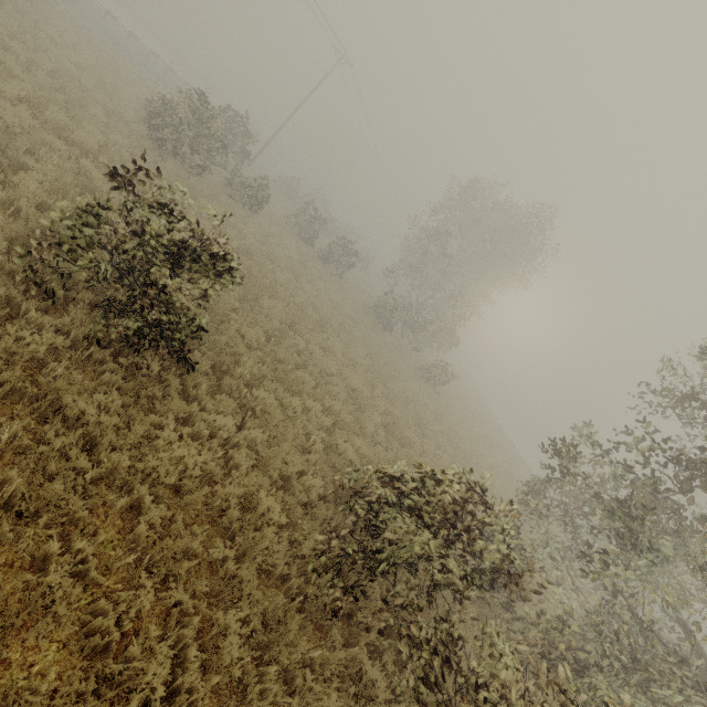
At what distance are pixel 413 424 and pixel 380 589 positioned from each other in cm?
887

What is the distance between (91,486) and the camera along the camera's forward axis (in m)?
4.17

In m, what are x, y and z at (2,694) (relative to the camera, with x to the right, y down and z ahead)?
(-2.69, 2.62, 2.71)

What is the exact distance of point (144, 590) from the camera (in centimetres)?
372

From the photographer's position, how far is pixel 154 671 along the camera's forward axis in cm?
323

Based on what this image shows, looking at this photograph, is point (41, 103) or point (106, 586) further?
point (41, 103)

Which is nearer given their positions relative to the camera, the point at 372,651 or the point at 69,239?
the point at 69,239

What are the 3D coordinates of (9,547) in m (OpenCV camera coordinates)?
(-3.34, 1.88, 3.43)

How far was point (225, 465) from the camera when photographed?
20.4ft

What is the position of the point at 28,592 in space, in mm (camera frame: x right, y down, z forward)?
(-2917, 2145, 3170)

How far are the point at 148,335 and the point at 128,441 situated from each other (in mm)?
1729

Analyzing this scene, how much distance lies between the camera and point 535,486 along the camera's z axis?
1156 centimetres

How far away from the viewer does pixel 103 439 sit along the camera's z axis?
4.56 meters

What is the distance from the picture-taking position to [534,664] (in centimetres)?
438

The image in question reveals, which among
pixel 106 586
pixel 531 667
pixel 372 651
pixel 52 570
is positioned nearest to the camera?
pixel 52 570

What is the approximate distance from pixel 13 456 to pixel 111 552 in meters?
1.53

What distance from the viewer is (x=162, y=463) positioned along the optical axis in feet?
15.2

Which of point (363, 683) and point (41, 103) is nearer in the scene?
point (363, 683)

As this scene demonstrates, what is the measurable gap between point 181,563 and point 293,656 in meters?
1.98

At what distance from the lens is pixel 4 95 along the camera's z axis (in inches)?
327

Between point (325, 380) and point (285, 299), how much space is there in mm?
4166

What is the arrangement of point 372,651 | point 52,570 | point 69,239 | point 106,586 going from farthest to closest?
point 372,651, point 69,239, point 106,586, point 52,570

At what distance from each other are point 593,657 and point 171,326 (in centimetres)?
969
